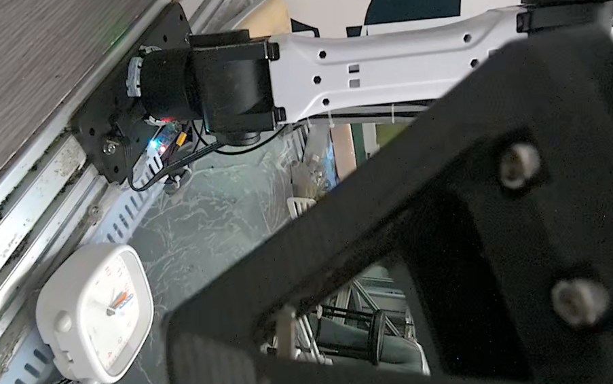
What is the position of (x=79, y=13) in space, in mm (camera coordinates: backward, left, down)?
(-375, 188, -136)

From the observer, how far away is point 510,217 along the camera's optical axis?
0.078 meters

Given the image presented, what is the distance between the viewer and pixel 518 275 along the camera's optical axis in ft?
0.248

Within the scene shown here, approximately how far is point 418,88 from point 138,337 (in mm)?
303

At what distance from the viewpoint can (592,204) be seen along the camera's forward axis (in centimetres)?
6.9

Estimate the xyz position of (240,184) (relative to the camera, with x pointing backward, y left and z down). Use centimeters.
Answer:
(-65.3, 9.5, -0.8)

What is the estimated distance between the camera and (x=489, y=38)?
14.08 inches

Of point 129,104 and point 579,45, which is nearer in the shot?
point 579,45

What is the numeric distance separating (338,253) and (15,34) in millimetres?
343

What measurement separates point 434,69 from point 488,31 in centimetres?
4.4

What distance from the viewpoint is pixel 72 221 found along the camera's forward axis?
36.2 centimetres

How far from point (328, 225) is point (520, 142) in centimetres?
3.3

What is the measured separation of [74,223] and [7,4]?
6.12 inches

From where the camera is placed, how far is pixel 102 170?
39.1 cm

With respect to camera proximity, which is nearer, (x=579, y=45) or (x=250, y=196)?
(x=579, y=45)

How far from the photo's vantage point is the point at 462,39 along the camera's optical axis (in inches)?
14.06

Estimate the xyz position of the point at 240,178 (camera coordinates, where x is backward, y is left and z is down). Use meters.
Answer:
(-0.652, 0.095, -0.017)

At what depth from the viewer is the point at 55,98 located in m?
0.353

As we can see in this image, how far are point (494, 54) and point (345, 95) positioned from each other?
0.302 m

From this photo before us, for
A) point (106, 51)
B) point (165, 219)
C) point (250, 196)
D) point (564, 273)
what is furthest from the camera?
point (250, 196)

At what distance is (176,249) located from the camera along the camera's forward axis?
19.76 inches

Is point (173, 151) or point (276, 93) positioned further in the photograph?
point (173, 151)

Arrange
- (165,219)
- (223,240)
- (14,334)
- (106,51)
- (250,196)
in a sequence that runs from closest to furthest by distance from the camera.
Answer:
(14,334) → (106,51) → (165,219) → (223,240) → (250,196)
